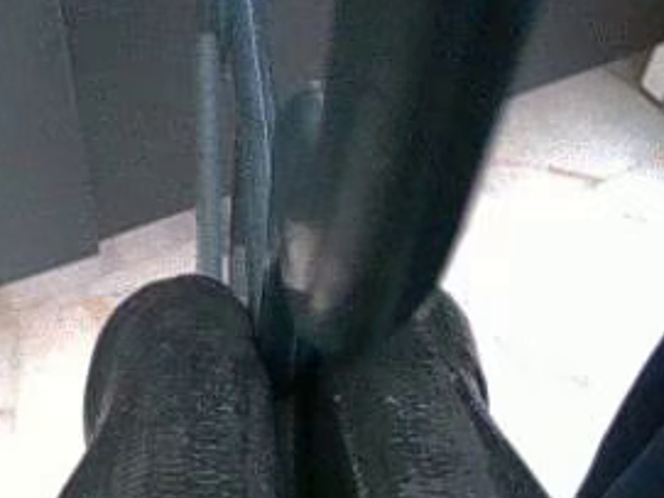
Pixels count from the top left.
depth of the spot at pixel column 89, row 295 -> 0.975 metres
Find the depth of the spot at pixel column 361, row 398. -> 0.070 metres
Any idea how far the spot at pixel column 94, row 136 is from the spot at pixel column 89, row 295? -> 0.353 metres
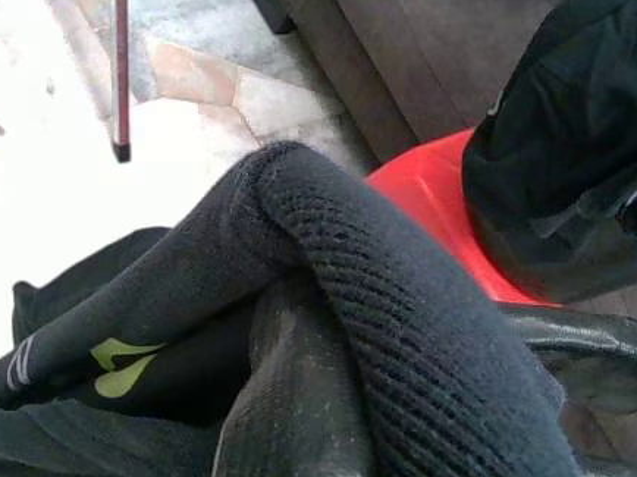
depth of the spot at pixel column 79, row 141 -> 0.956 metres
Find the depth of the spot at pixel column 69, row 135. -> 0.952 metres
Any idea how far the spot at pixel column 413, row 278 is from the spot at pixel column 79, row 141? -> 0.991 metres
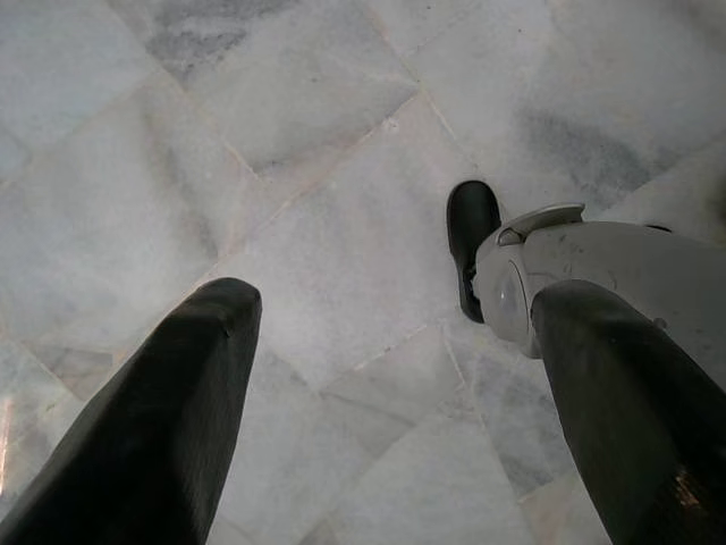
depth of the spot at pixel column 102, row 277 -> 0.661 metres
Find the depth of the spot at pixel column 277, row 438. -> 0.690 metres
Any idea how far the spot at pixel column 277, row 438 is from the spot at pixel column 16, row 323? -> 0.429 metres
